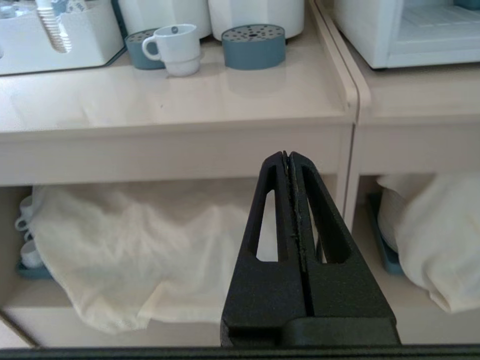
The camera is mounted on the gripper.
How about the cup seen at (176,48), does it exceed 20 centimetres across? Write 1 for yes and 0 for no. -> 0
